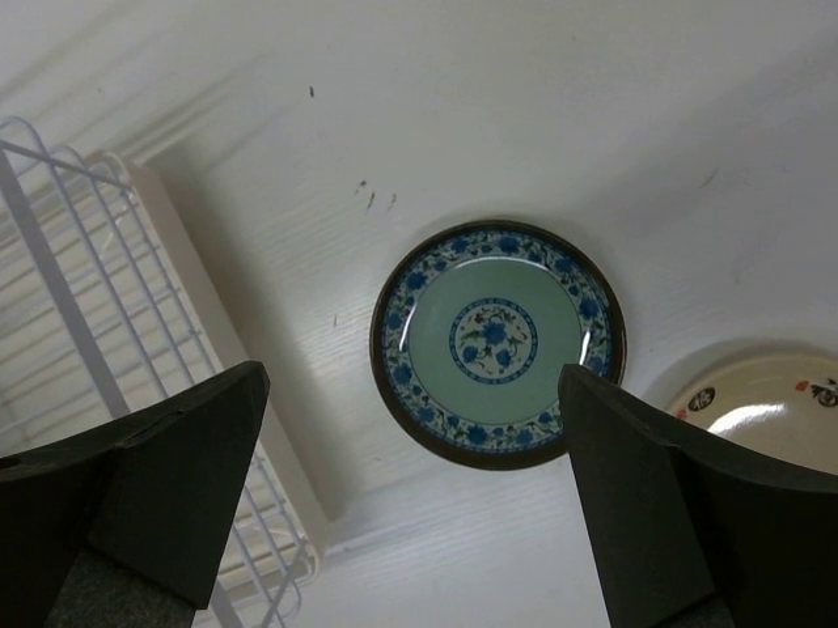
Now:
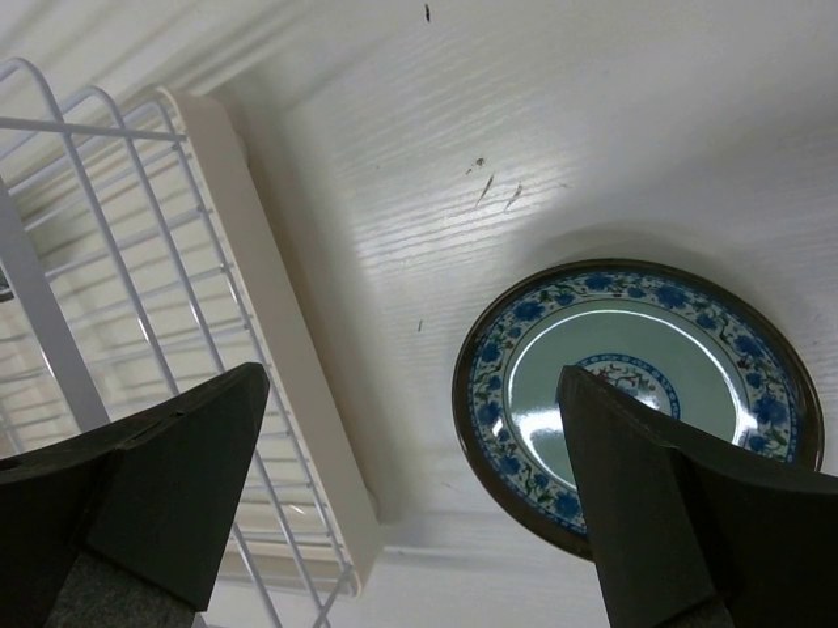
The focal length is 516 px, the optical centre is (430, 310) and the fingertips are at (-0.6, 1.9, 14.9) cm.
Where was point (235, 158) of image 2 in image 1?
[169, 209]
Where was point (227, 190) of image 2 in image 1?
[167, 230]
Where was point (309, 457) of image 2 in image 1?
[265, 455]
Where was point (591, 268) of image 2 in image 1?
[452, 235]
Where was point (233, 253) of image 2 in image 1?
[180, 279]
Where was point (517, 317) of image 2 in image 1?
[409, 287]
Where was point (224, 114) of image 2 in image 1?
[157, 177]
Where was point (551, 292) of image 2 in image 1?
[430, 261]
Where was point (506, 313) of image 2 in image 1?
[400, 284]
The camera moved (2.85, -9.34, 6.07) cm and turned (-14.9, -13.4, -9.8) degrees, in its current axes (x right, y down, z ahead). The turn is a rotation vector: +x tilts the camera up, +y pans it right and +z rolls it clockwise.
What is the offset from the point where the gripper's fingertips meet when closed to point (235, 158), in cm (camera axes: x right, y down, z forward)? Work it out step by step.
In image 1: (169, 209)
Lens distortion: small
Without the rotation = (169, 209) rotated by (14.9, 13.4, 9.8) degrees = (322, 39)
Disparity in y = 39 - 158 = -119 px
Pixels from centre = 39 - 310 = -271 px
Depth = (focal length * move down - pixels from centre * move ahead) / disparity = (516 * (-9.34) - (-271) * 6.07) / (-119) = (-4819.44 - (-1644.97)) / (-119) = -3174.47 / (-119) = 26.7 cm
Right of the camera = (x - centre x) * depth / focal length = (235 - 430) * 26.7 / 516 = -10.1 cm
Down from the camera = (y - centre y) * depth / focal length = (158 - 310) * 26.7 / 516 = -7.9 cm
From the fingertips = (right, down, depth) - fingertips = (-10.1, -7.9, 26.7) - (-0.6, 1.9, 14.9) = (-9.5, -9.8, 11.8) cm
Between the fingers? no
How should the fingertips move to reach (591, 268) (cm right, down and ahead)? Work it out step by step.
In image 1: (452, 235)
Lens distortion: small
Without the rotation = (452, 235) rotated by (14.9, 13.4, 9.8) degrees = (610, 99)
Disparity in y = 99 - 268 = -169 px
Pixels from centre = 99 - 310 = -211 px
Depth = (focal length * move down - pixels from centre * move ahead) / disparity = (516 * (-9.34) - (-211) * 6.07) / (-169) = (-4819.44 - (-1280.77)) / (-169) = -3538.67 / (-169) = 20.9 cm
Right of the camera = (x - centre x) * depth / focal length = (591 - 430) * 20.9 / 516 = 6.5 cm
Down from the camera = (y - centre y) * depth / focal length = (268 - 310) * 20.9 / 516 = -1.7 cm
From the fingertips = (right, down, depth) - fingertips = (6.5, -1.7, 20.9) - (-0.6, 1.9, 14.9) = (7.1, -3.6, 6.0) cm
Between the fingers? no
